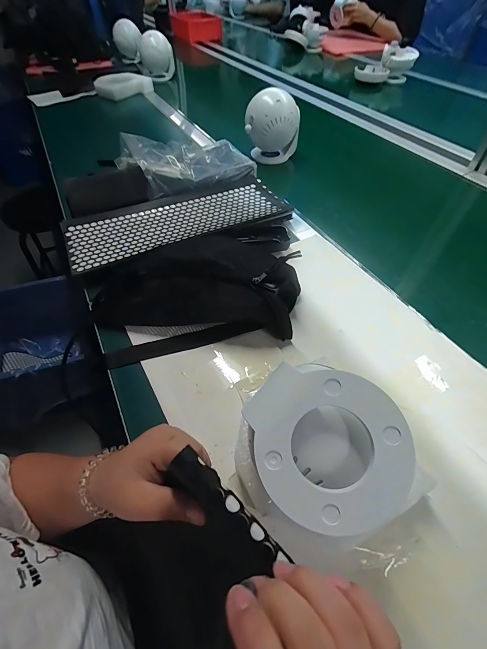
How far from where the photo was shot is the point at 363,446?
0.620 ft

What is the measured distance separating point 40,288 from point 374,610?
130.2 cm

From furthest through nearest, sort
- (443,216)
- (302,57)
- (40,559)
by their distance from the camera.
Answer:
(302,57) → (443,216) → (40,559)

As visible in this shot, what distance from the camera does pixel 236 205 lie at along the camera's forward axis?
21.32 inches

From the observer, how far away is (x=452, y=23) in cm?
158.1

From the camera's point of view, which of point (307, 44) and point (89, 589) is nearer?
point (89, 589)

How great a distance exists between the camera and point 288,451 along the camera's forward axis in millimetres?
183

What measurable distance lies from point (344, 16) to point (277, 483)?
5.815 feet

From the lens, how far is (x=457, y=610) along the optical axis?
22.9 centimetres

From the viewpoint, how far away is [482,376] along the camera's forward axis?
1.137 ft

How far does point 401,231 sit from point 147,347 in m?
0.692

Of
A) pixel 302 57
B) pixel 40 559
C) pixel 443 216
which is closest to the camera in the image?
pixel 40 559

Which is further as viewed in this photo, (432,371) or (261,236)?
(261,236)

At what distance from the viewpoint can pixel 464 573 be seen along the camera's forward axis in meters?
0.241

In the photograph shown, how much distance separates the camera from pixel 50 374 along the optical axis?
3.024 ft

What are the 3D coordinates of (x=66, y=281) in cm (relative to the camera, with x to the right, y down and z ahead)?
(-65.9, -15.9, 111.4)

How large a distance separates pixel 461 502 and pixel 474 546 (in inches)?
1.25

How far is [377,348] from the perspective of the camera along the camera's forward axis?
0.375 m

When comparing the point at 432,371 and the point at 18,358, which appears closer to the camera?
the point at 432,371

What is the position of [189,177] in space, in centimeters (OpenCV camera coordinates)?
(-10.4, -28.3, 57.7)

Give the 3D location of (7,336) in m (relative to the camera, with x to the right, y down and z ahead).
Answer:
(-0.966, 0.048, 1.224)

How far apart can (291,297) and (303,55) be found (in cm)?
133.5
